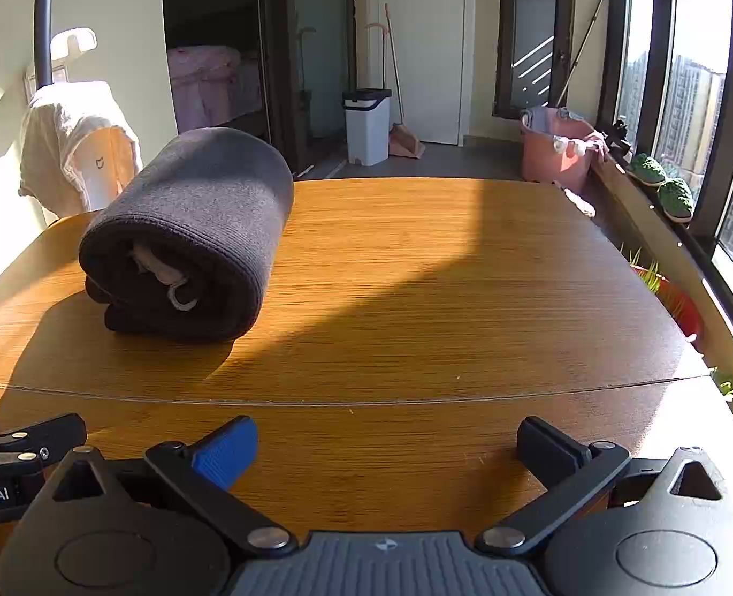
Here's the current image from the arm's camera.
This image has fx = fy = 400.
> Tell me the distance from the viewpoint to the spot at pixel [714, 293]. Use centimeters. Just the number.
75.2
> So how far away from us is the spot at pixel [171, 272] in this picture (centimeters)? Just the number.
18.3
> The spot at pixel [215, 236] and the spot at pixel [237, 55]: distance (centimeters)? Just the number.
216.3
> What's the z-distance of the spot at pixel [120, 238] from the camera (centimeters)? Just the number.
16.4
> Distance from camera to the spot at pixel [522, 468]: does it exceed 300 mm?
no
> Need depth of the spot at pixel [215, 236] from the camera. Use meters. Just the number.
0.165
